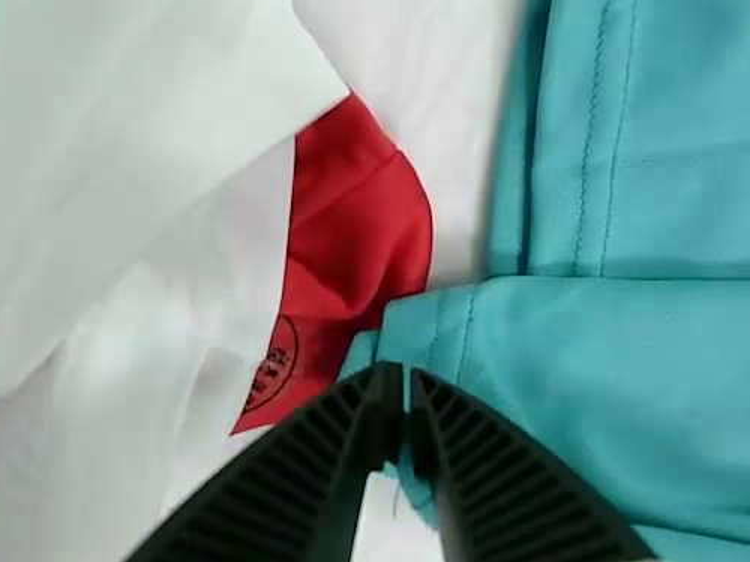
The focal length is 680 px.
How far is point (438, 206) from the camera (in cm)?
16.9
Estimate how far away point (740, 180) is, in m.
0.17
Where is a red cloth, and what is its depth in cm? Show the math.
Pixel: (356, 249)
Endpoints: (286, 260), (422, 289)
Size in the image = √((422 − 286)² + (289 − 260)²) = 139 px
Real size ≈ 3.4 cm
Depth = focal length × real size ÷ size in the image = 680 × 3.4 ÷ 139 = 16.6 cm
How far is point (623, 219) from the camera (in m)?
0.17
